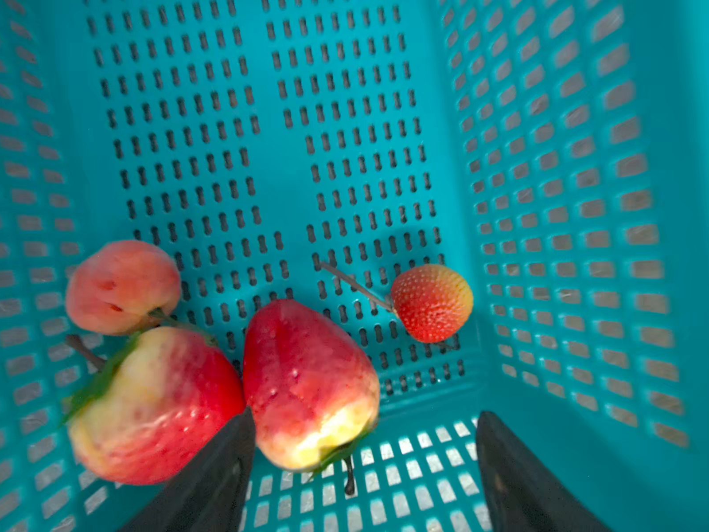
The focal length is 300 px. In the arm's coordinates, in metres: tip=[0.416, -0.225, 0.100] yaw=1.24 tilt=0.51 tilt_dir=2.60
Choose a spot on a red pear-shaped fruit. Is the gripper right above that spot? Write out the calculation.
Red pear-shaped fruit: at (309, 382)
Where the gripper would land: (346, 394)
Gap right in the image ≈ -0.015 m
Gap up in the image ≈ 0.004 m
Image right, in the arm's axes = (cos(yaw), sin(yaw)) = (cos(1.24), sin(1.24)) = (0.325, 0.946)
Image up, in the arm's axes = (-sin(yaw), cos(yaw)) = (-0.946, 0.325)
Move = gap right * image right + gap up * image up = -0.015 * (0.325, 0.946) + 0.004 * (-0.946, 0.325) = (-0.009, -0.013) m
Goal = tip + move = (0.416, -0.225) + (-0.009, -0.013) = (0.407, -0.238) m
Distance to move = sqrt((-0.009)^2 + (-0.013)^2) = 0.016 m
Lined up (within 0.02 m)? 0.016 < 0.02, so yes
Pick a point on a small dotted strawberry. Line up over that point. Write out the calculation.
Small dotted strawberry: at (432, 302)
Where the gripper would land: (346, 394)
Gap right in the image ≈ 0.042 m
Gap up in the image ≈ 0.034 m
Image right, in the arm's axes = (cos(yaw), sin(yaw)) = (cos(1.24), sin(1.24)) = (0.325, 0.946)
Image up, in the arm's axes = (-sin(yaw), cos(yaw)) = (-0.946, 0.325)
Move = gap right * image right + gap up * image up = 0.042 * (0.325, 0.946) + 0.034 * (-0.946, 0.325) = (-0.019, 0.051) m
Goal = tip + move = (0.416, -0.225) + (-0.019, 0.051) = (0.397, -0.174) m
Distance to move = sqrt((-0.019)^2 + 0.051^2) = 0.054 m
Lined up before moving (within 0.02 m)? 0.054 >= 0.02, so no
